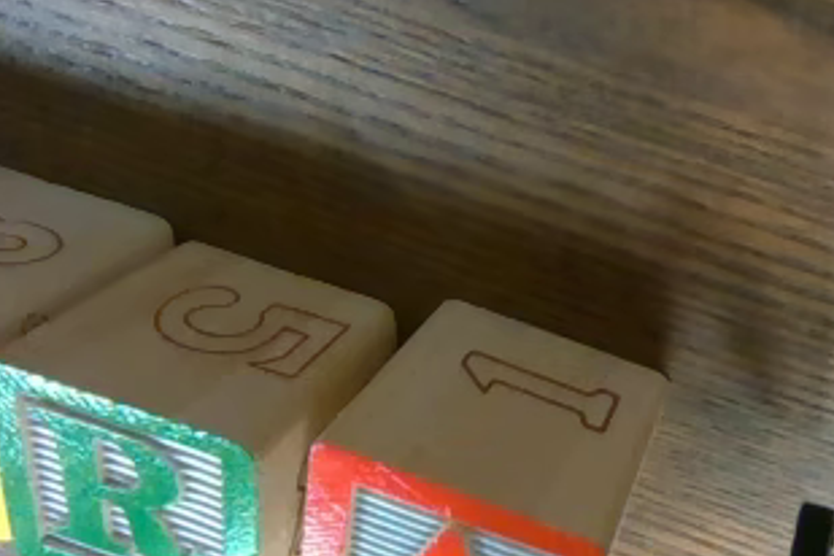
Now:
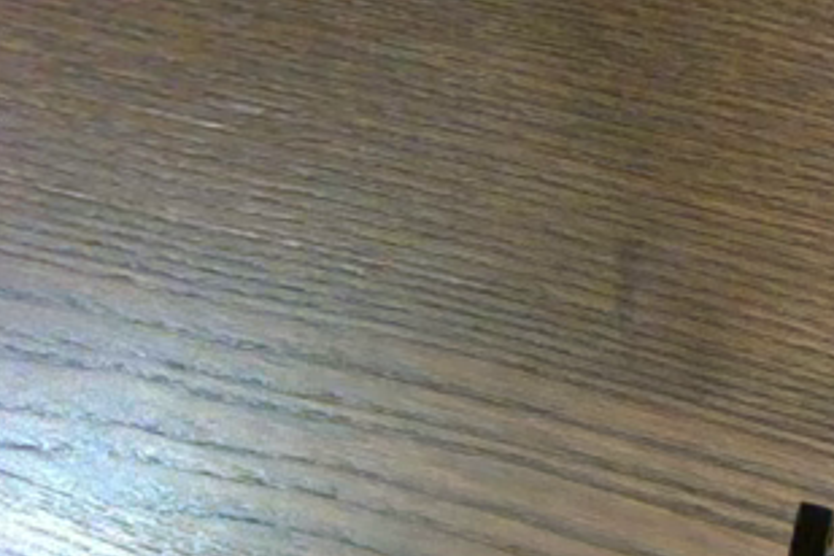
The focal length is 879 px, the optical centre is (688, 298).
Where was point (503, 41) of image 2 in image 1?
out of view
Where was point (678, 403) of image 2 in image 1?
out of view
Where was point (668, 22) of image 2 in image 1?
out of view
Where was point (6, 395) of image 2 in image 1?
out of view
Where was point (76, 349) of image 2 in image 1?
out of view
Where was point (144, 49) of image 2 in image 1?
out of view
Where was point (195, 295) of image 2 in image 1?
out of view
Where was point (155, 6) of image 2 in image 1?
out of view
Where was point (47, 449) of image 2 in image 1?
out of view
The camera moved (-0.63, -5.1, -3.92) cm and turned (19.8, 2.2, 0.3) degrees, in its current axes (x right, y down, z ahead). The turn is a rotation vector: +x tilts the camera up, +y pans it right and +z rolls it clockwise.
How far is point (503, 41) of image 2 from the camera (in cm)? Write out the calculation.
In image 1: out of view, so can't triangulate
Depth ≈ 12.4 cm
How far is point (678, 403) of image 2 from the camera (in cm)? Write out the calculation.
In image 1: out of view, so can't triangulate
Depth ≈ 12.7 cm
